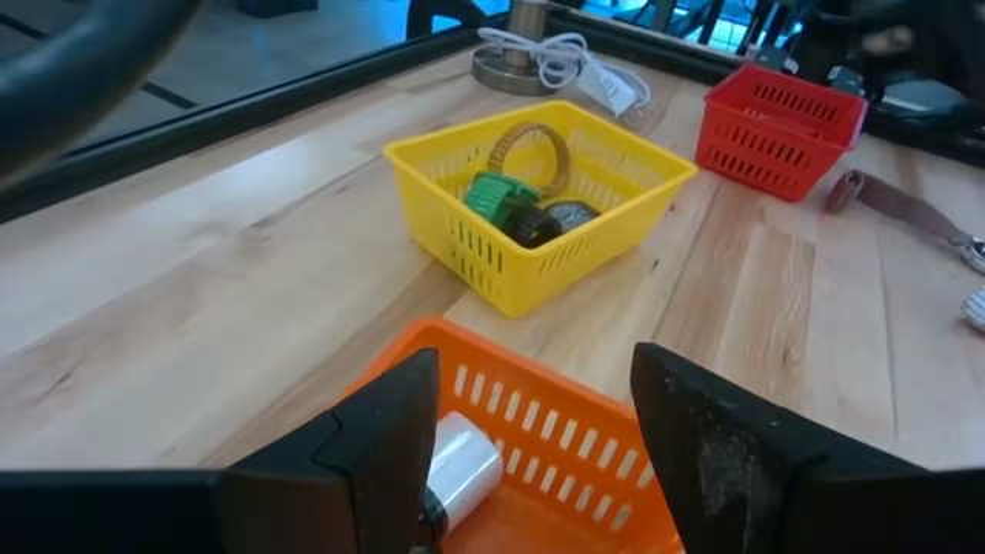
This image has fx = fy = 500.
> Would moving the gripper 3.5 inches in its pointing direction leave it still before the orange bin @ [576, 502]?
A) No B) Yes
A) No
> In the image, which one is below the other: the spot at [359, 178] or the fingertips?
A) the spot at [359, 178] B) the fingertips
B) the fingertips
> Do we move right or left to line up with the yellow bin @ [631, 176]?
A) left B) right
B) right
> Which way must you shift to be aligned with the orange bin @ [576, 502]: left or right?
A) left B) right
B) right
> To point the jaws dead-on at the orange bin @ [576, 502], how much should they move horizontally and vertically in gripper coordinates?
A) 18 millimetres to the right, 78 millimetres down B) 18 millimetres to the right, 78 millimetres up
A) 18 millimetres to the right, 78 millimetres down
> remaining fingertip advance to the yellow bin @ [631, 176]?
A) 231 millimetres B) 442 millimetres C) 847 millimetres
A) 231 millimetres
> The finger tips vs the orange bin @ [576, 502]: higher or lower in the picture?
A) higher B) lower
A) higher
